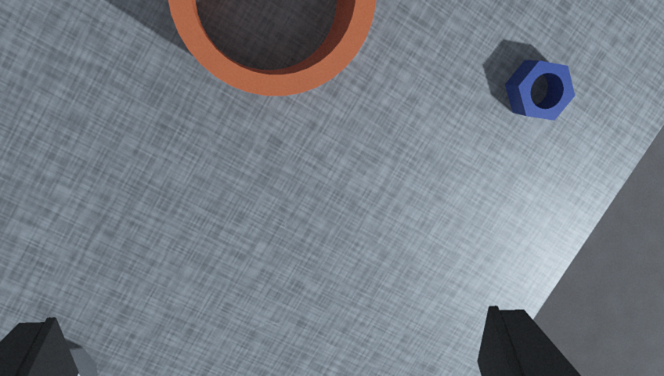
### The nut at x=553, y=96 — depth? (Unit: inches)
13.4 in

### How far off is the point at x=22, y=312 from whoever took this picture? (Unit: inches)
12.7 in

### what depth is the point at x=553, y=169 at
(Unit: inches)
14.2 in

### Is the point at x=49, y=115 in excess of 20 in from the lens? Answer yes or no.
no

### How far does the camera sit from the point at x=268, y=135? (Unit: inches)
12.7 in

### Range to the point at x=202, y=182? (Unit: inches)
12.7 in

